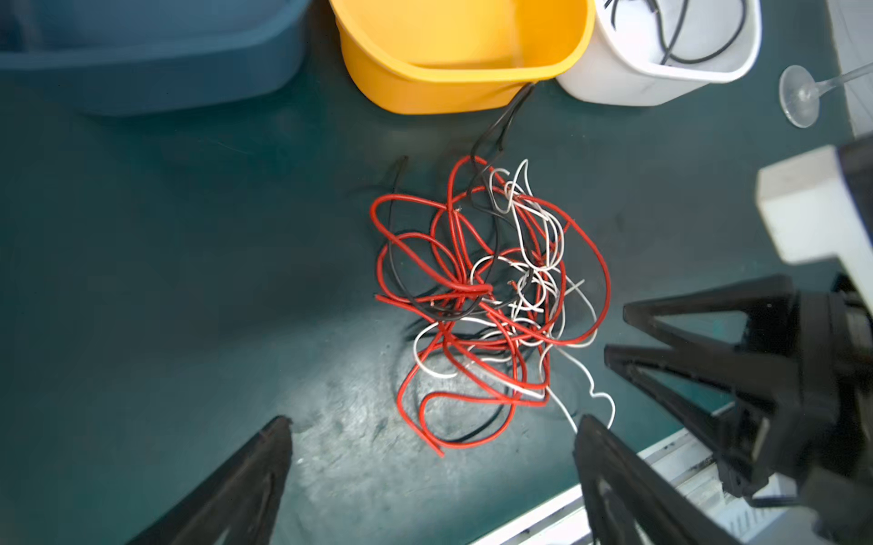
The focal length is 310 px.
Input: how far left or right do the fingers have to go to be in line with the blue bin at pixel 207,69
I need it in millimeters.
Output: It comes to 105 millimetres left.
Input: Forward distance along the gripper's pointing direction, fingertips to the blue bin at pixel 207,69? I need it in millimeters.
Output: About 103 millimetres, forward only.
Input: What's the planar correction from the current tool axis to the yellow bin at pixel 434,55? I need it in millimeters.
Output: The alignment correction needed for the yellow bin at pixel 434,55 in the end effector's frame is 2 millimetres right and 115 millimetres up.
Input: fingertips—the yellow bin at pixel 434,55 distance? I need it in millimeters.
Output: roughly 235 millimetres
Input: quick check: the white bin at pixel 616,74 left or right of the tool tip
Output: Pretty sure it's right.
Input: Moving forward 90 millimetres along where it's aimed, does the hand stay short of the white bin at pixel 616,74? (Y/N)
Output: Y
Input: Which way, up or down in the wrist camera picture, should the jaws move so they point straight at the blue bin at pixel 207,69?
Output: Head up to aim at the blue bin at pixel 207,69.
